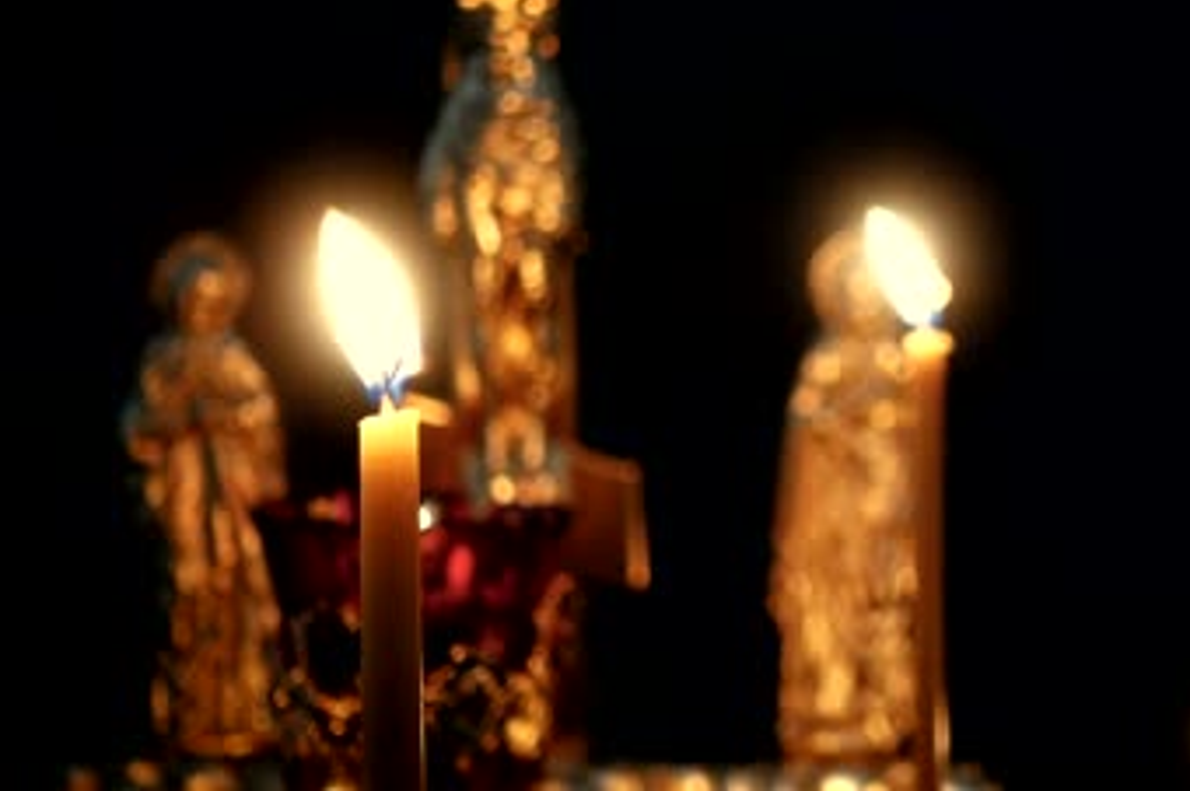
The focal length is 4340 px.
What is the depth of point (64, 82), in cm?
100.0
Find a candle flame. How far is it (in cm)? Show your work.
Location: (369, 306)
Edge pixels: (334, 211), (400, 397)
Apparent size = √((400 - 334)² + (397 - 211)²) = 197 px
Physical size ≈ 2.6 cm
Distance = focal length · physical size / apparent size = 4340 · 2.6 / 197 = 57.3 cm
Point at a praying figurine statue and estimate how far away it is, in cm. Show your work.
Location: (845, 530)
Edge pixels: (845, 761), (852, 229)
Apparent size = √((852 - 845)² + (761 - 229)²) = 532 px
Physical size ≈ 10.8 cm
Distance = focal length · physical size / apparent size = 4340 · 10.8 / 532 = 88.1 cm
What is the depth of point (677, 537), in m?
0.97
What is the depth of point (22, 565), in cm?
99.4
